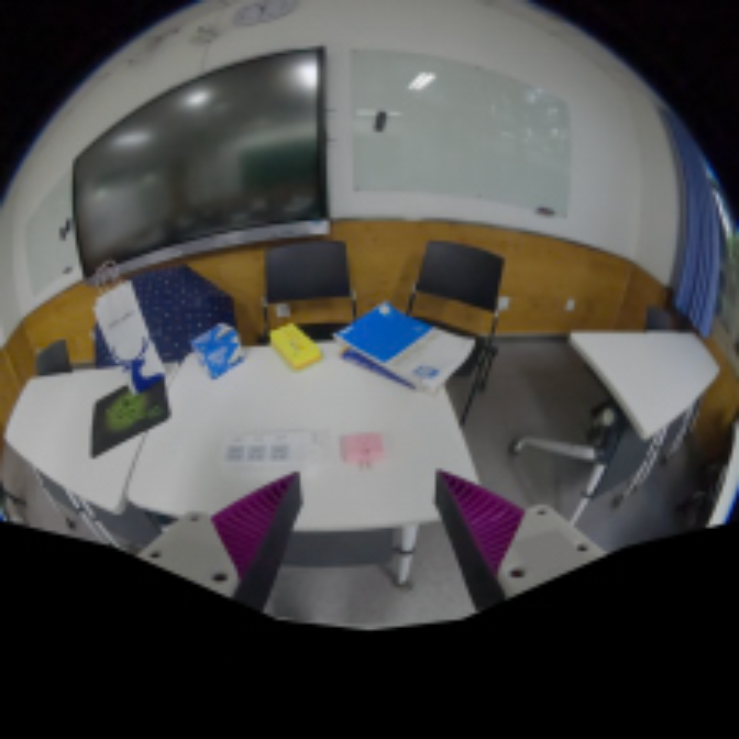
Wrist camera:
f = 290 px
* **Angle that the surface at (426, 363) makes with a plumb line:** 83 degrees
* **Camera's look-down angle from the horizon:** 40 degrees
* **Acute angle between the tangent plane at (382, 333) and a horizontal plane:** 3 degrees
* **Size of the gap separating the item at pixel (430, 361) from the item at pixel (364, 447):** 0.150 metres
